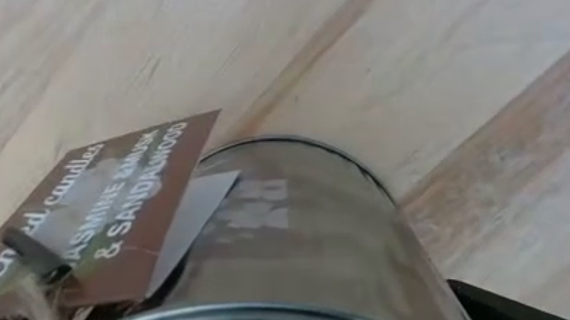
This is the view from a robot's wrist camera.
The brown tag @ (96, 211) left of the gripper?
Yes

